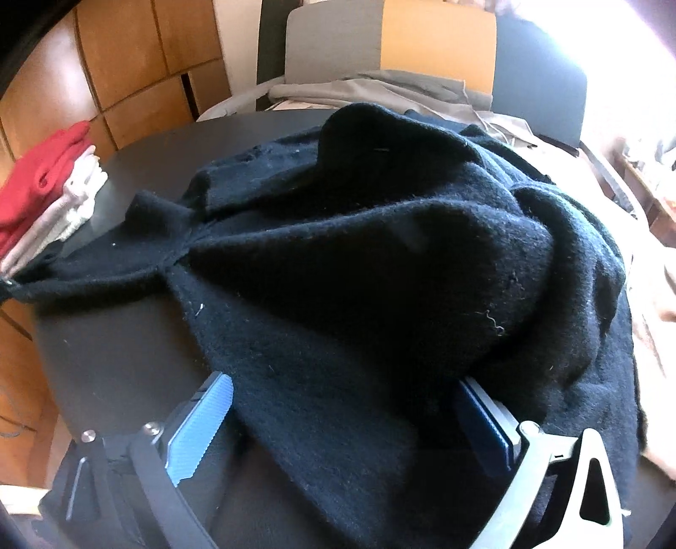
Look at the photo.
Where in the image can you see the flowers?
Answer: not in the image
How far would I have to move to get from the surface at [338, 343] to the black knit sweater seen at [380, 262] in a straight line?
Answer: 4.3 cm
